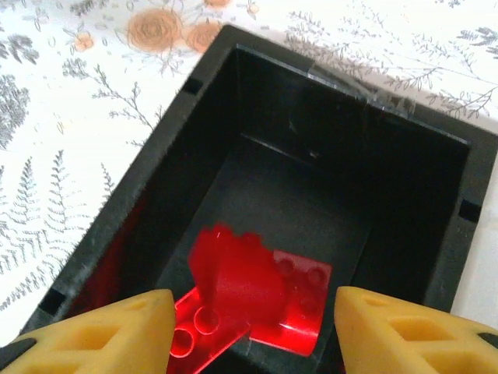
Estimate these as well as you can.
Prompt: how far is the red bricks at [249, 288] off the gripper centerline, left or right? Use a full sentence.
Response: The left-right offset of the red bricks at [249, 288] with respect to the end effector is 0.2 centimeters left.

Prompt: For the black bin at [179, 156], give the up-or-down offset from the gripper's boresight in the wrist image. Use a full sentence.
Response: Looking through the wrist camera, the vertical separation between the gripper's forward line and the black bin at [179, 156] is 3.1 centimeters up.

Prompt: is the black bin at [179, 156] left of the jaws
Return a boolean.
Response: True

Prompt: how much further forward from the fingertips to the black bin at [179, 156]
Use a full sentence.
Response: In the pointing direction, the distance still to close between the jaws and the black bin at [179, 156] is 4.7 centimeters.

